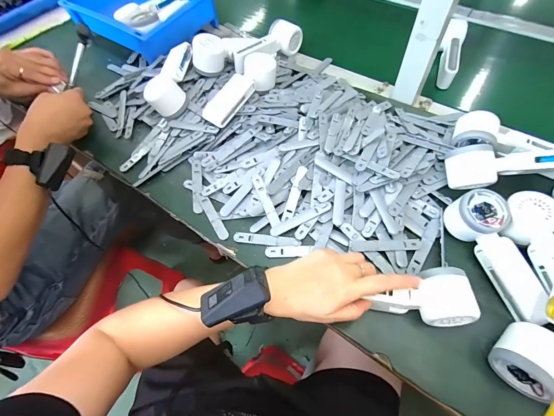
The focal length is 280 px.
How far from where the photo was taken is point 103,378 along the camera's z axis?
0.868 ft

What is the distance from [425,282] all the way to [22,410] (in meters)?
0.372

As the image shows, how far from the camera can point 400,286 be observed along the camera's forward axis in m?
0.309

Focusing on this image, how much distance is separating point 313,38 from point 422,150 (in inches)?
66.51

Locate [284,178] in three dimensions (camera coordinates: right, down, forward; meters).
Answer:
(0.011, -0.044, 0.425)

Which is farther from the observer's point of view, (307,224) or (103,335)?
(307,224)

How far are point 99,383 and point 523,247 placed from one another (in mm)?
495

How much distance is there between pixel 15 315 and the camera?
539 millimetres

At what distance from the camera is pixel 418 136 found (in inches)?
17.95

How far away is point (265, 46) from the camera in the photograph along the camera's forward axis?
0.570 metres

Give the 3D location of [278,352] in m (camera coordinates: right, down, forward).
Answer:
(0.006, 0.493, 0.975)

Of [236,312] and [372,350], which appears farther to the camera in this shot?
[372,350]

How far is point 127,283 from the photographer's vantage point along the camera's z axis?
76.9 cm

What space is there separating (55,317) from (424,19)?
886 mm

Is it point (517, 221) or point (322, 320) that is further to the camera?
point (517, 221)

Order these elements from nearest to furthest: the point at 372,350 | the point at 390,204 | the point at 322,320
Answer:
the point at 322,320, the point at 372,350, the point at 390,204

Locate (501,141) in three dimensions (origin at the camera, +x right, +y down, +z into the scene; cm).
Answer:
(33.6, -10.0, 42.7)

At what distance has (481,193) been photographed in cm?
36.9

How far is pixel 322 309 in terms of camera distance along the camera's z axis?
11.57 inches

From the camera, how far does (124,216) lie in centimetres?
68.4

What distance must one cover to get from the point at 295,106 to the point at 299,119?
1.46 inches

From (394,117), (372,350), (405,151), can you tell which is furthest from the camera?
(394,117)

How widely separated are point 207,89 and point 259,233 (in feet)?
1.037
